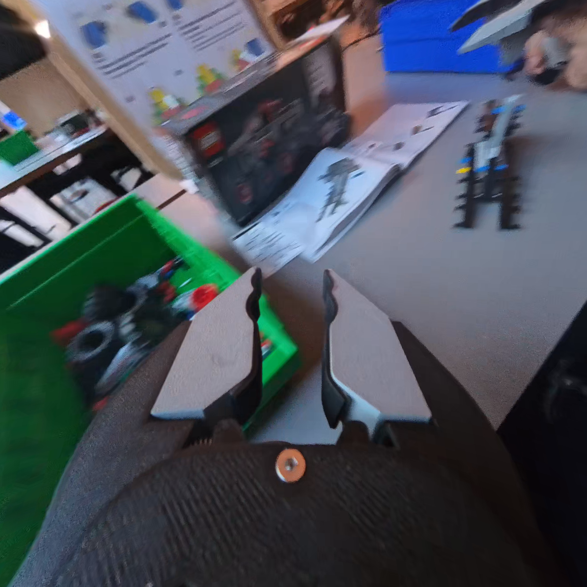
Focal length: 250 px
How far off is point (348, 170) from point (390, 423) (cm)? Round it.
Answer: Approximately 36 cm.
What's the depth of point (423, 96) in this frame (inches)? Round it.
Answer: The camera is 18 in from point (423, 96).
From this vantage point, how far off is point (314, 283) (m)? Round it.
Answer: Approximately 0.28 m.
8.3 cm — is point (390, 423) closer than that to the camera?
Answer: Yes
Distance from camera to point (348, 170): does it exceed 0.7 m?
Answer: No
